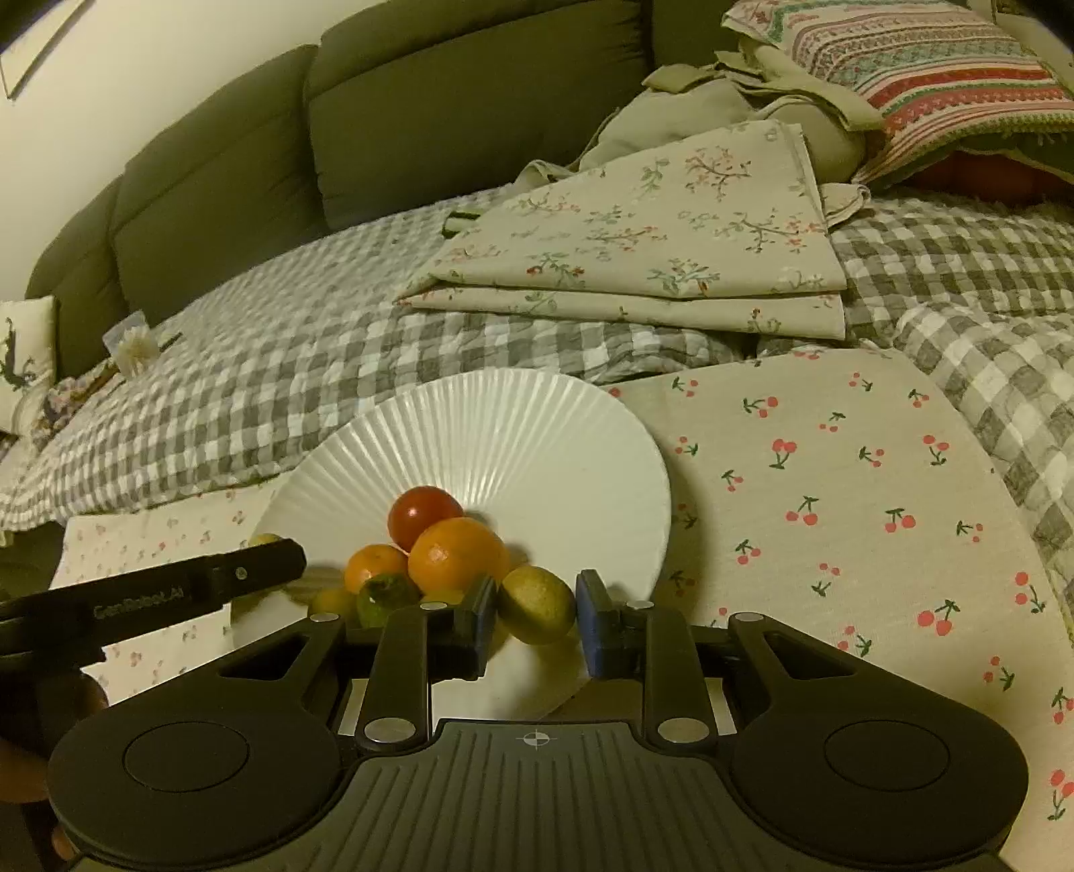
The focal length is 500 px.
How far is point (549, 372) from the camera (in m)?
0.261
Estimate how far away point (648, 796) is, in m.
0.046
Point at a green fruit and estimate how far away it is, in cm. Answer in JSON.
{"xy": [389, 591], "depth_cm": 18.7}
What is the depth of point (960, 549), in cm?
14.3
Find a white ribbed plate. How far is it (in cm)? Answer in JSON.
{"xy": [535, 452], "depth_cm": 25.1}
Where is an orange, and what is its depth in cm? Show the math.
Position in the image: (456, 552)
Edge pixels: (408, 567), (502, 542)
Apparent size = √((502 - 408)² + (567 - 542)²) = 97 px
Physical size ≈ 4.0 cm
Depth = focal length × physical size / apparent size = 500 × 4.0 / 97 = 20.6 cm
